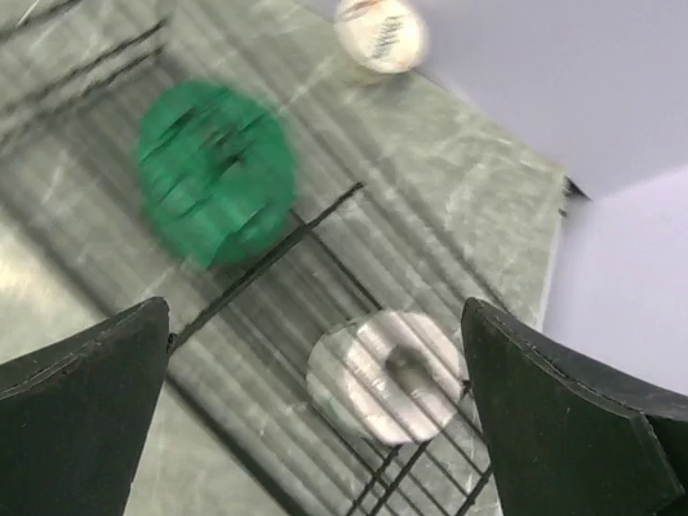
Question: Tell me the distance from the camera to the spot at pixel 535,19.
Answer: 47.6cm

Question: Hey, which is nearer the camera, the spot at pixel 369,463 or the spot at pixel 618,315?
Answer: the spot at pixel 369,463

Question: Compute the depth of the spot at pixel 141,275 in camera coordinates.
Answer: 42.9cm

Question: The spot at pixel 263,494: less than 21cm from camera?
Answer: no

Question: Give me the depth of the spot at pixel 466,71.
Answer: 56.7cm

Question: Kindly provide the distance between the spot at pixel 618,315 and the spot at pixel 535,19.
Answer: 31.7cm

